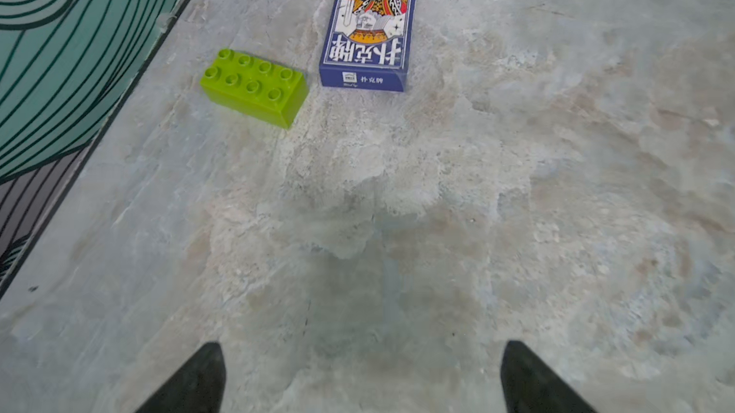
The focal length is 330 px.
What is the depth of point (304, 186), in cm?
21.0
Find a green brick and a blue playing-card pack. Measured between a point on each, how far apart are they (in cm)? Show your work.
Green brick: at (255, 91), depth ≈ 21.9 cm
Blue playing-card pack: at (368, 29), depth ≈ 23.7 cm
Offset in the image plane ≈ 9.0 cm
Depth offset = 23.7 - 21.9 = 1.8 cm
Straight-line distance = √(offset in the image plane² + depth offset²) = √(9.0² + 1.8²) = 9.2 cm
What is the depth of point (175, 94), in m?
0.255
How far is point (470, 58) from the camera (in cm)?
24.1
